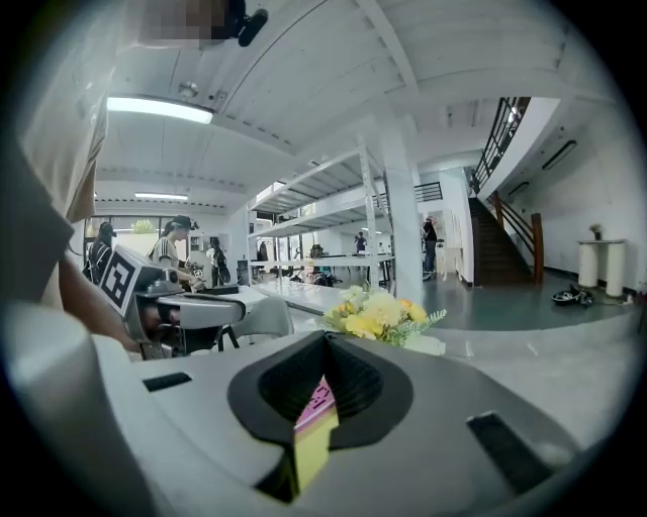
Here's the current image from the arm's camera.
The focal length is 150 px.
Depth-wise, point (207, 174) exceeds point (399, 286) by 1.26 m.
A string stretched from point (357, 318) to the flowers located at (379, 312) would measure 0.04 m.
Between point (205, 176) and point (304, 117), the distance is 2.52 m.
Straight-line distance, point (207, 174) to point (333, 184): 2.91 m.
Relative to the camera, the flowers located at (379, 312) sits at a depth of 0.24 m.
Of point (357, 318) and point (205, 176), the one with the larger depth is point (205, 176).
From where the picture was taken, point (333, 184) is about 1.63 m away.
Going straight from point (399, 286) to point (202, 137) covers 3.25 m.
